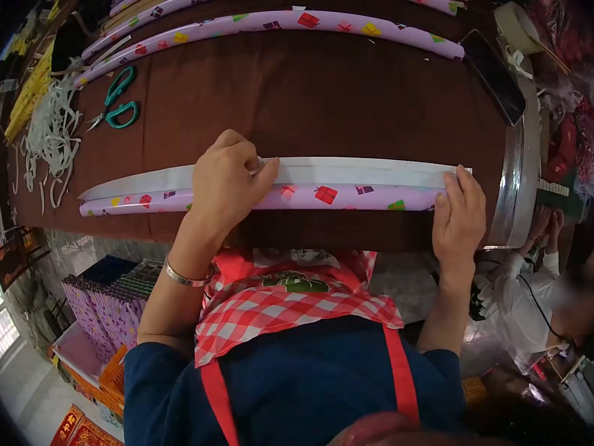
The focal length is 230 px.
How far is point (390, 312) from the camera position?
22.2 centimetres

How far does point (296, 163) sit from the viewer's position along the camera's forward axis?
281 millimetres

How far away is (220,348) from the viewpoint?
0.540ft

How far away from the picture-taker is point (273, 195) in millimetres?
269

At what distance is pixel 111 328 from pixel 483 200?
1.53 m

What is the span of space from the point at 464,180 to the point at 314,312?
0.26 metres

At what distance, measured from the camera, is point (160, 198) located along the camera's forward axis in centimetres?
28.4

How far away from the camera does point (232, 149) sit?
8.97 inches

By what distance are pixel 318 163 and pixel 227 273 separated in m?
0.24

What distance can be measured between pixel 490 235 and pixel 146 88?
0.62m

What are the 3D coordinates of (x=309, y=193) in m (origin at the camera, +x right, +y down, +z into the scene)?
(0.015, -0.035, 0.268)

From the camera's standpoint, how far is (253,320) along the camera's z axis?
178 mm

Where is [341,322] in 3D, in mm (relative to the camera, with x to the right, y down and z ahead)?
(37, 84, 178)

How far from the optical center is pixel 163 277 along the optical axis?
0.24 meters

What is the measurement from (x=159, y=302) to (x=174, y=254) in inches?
2.57

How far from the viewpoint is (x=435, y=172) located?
0.27 metres

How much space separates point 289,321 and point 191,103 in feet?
1.00

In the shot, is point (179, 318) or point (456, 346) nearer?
point (179, 318)

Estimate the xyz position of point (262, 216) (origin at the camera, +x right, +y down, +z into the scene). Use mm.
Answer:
(-61, -11, 398)
